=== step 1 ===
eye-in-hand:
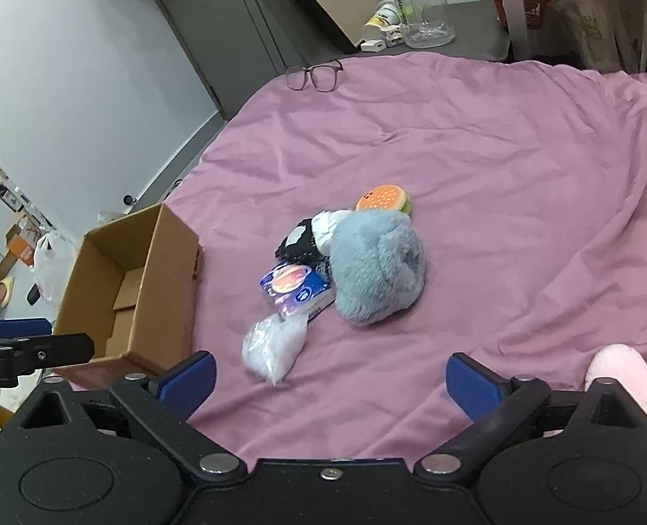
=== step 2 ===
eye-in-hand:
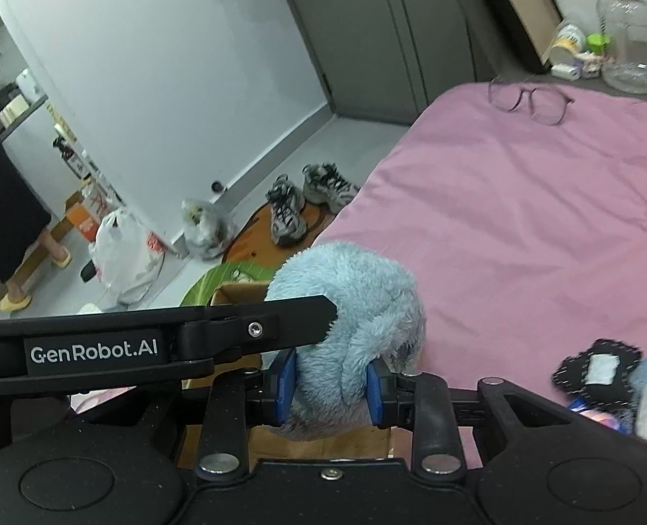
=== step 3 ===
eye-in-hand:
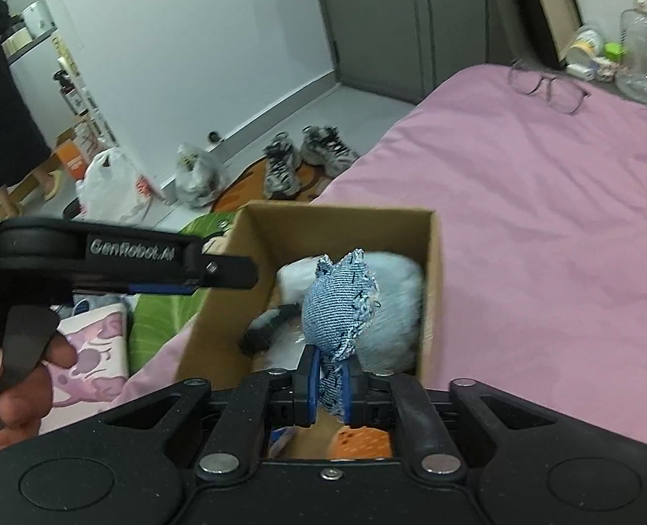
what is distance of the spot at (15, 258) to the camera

The camera is separated from the spot at (15, 258) by 9.4 cm.

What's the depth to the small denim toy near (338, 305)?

The camera is separated from the small denim toy near (338, 305) by 13.2 cm.

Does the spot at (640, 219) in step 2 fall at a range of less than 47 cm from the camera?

yes

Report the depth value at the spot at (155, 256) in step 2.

The spot at (155, 256) in step 2 has a depth from the camera of 128.6 cm.

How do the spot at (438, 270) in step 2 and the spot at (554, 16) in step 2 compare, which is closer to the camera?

Between the spot at (554, 16) in step 2 and the spot at (438, 270) in step 2, the nearer to the camera turns out to be the spot at (438, 270) in step 2.

